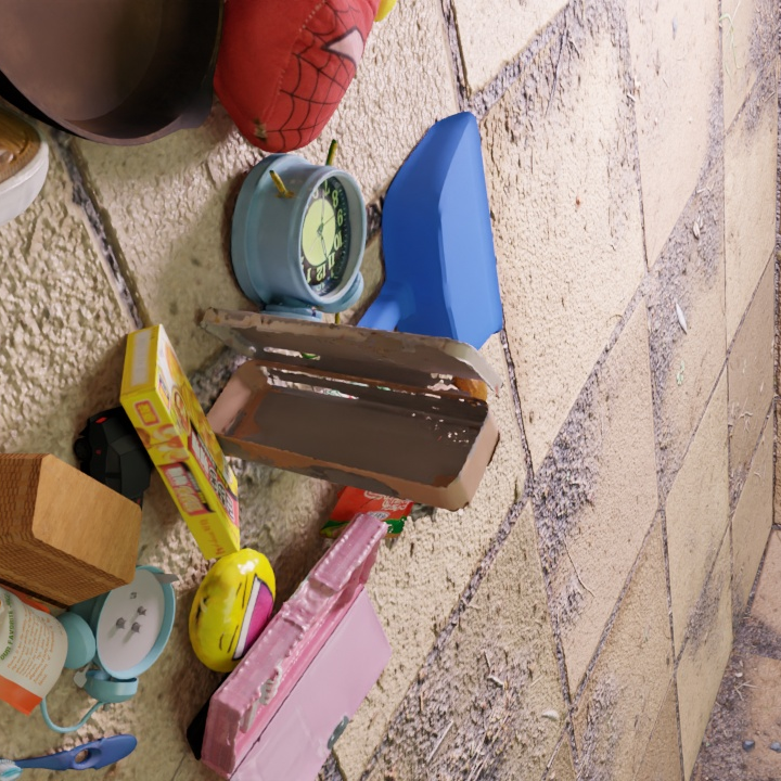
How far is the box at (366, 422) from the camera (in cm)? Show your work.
Opposite edges: (213, 403), (499, 443)
True size ≈ 19.7 cm
Apparent size = √((499 − 213)² + (443 − 403)²) = 289 px
Focal length ≈ 1000 px
Distance from the camera = focal length × true size ÷ apparent size = 1000 × 19.7 ÷ 289 = 68.2 cm
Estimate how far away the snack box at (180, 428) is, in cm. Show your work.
Opposite edges: (129, 333), (235, 551)
True size ≈ 16.3 cm
Apparent size = √((235 − 129)² + (551 − 333)²) = 242 px
Distance from the camera = focal length × true size ÷ apparent size = 1000 × 16.3 ÷ 242 = 67.4 cm
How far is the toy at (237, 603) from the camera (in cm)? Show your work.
Opposite edges: (264, 554), (200, 661)
True size ≈ 9.5 cm
Apparent size = √((264 − 200)² + (661 − 554)²) = 125 px
Distance from the camera = focal length × true size ÷ apparent size = 1000 × 9.5 ÷ 125 = 76.0 cm
